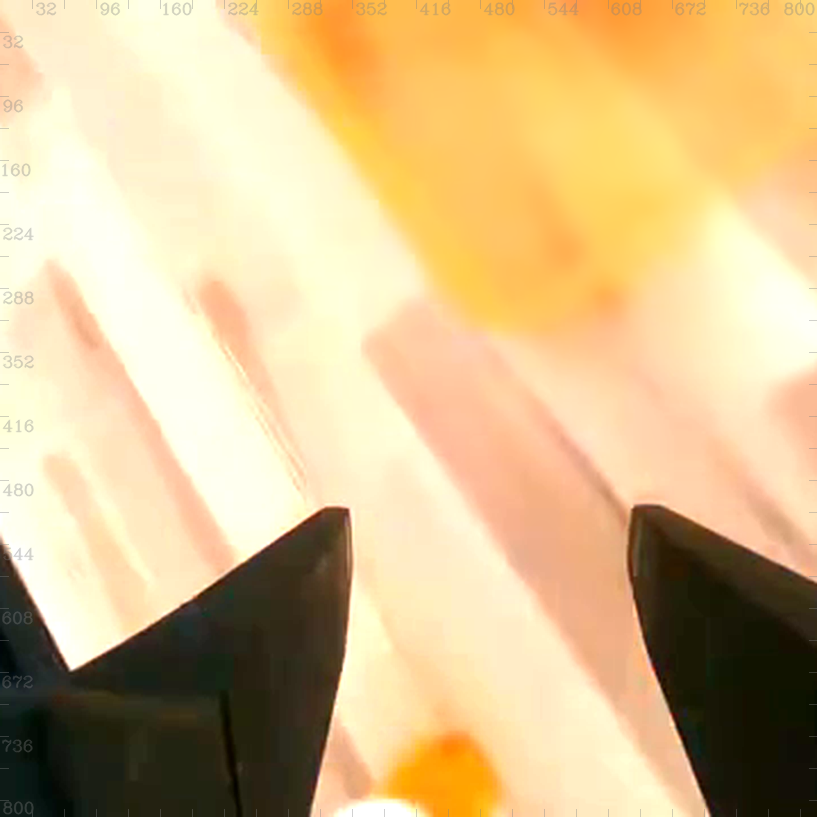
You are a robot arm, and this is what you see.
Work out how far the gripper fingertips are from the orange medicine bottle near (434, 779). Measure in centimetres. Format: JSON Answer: {"estimate_cm": 18.4}
